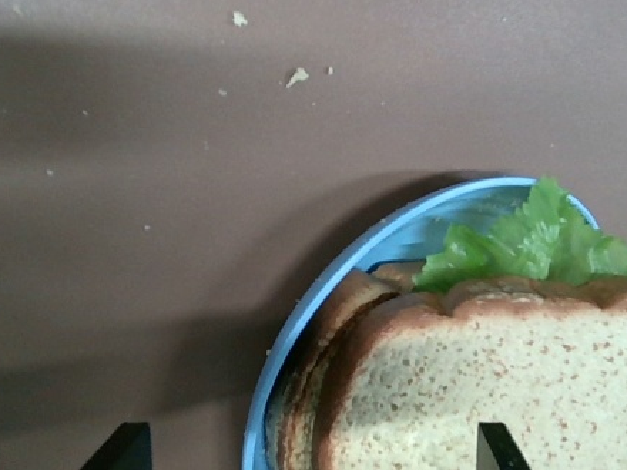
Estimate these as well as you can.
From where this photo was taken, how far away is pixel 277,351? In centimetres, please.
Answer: Roughly 18.9 cm from the viewpoint.
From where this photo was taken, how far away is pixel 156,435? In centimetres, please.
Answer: Roughly 19.8 cm from the viewpoint.
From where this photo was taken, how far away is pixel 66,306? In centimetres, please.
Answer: Roughly 16.9 cm from the viewpoint.
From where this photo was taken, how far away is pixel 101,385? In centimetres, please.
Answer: Roughly 18.3 cm from the viewpoint.
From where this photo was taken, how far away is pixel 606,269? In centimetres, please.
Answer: Roughly 22.1 cm from the viewpoint.
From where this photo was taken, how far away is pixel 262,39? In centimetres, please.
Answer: Roughly 16.9 cm from the viewpoint.
